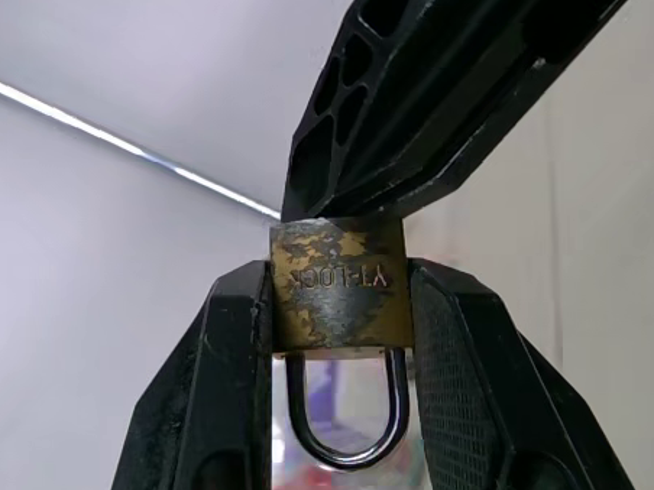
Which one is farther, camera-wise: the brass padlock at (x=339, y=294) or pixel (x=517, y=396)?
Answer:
The brass padlock at (x=339, y=294) is deeper.
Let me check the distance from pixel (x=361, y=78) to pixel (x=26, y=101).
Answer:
It comes to 96.8 cm.
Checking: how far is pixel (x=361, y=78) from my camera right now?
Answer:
9.1 cm or so.
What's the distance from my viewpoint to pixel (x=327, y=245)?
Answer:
I'd estimate 9.7 cm.
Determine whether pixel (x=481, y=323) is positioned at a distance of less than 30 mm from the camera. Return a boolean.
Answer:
false
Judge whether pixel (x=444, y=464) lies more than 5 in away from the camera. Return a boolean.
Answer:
false
